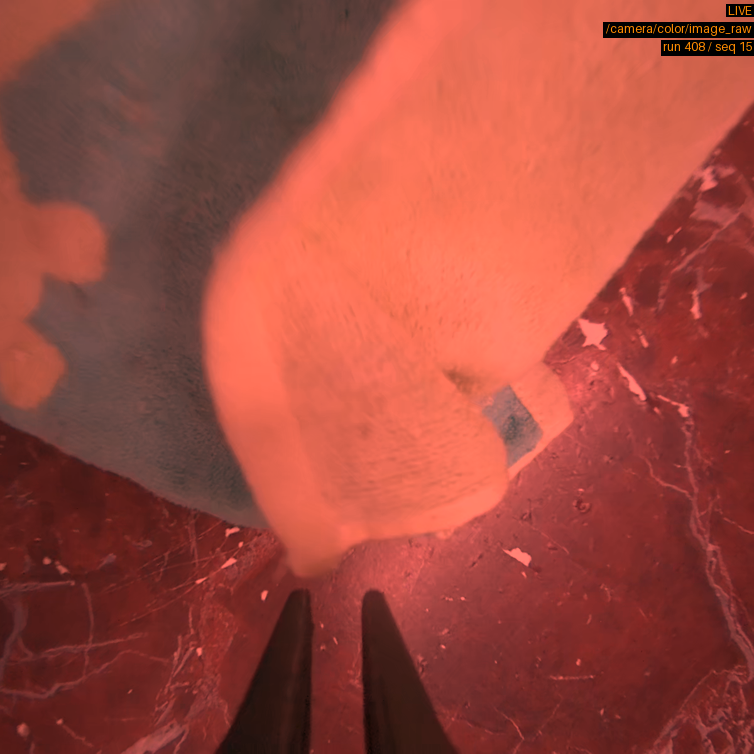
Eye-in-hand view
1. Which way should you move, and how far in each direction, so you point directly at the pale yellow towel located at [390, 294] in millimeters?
13 millimetres to the right, then 58 millimetres up
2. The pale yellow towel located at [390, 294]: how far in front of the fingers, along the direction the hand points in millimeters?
37 millimetres
